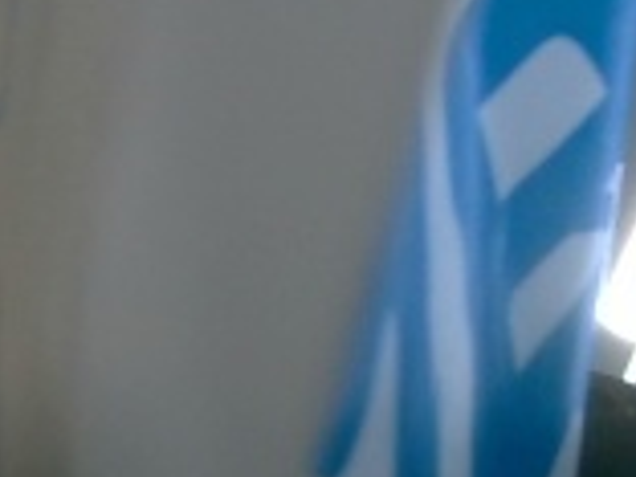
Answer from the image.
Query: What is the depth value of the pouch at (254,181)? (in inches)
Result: 2.2 in.
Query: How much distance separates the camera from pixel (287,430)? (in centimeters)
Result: 5.9 cm.
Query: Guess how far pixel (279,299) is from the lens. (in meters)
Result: 0.058 m.
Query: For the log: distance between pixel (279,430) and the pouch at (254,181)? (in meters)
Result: 0.016 m.
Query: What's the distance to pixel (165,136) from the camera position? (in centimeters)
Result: 5.6 cm.
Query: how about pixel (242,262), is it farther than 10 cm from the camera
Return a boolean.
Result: False
